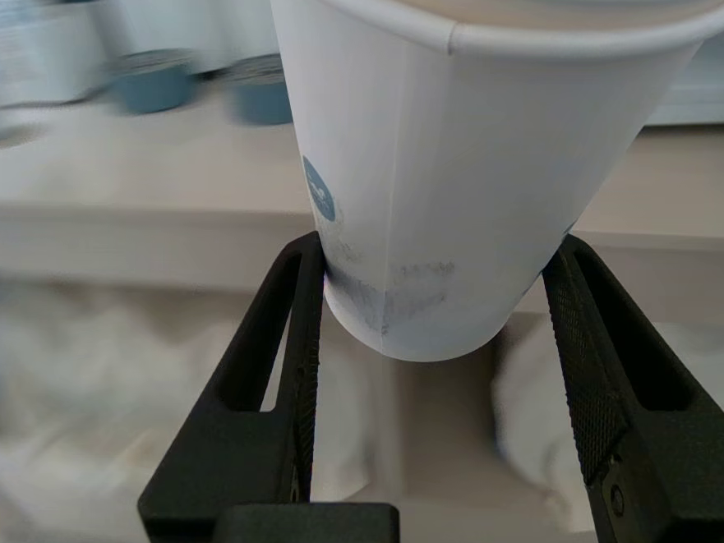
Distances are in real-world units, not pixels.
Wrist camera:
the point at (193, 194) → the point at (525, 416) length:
50.7 cm
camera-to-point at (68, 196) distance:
54.6 cm
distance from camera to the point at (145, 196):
53.0 cm
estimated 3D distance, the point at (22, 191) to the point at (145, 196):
14.4 cm
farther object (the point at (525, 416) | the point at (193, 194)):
The point at (525, 416)
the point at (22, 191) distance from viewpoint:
56.6 cm
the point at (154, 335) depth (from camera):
82.2 cm
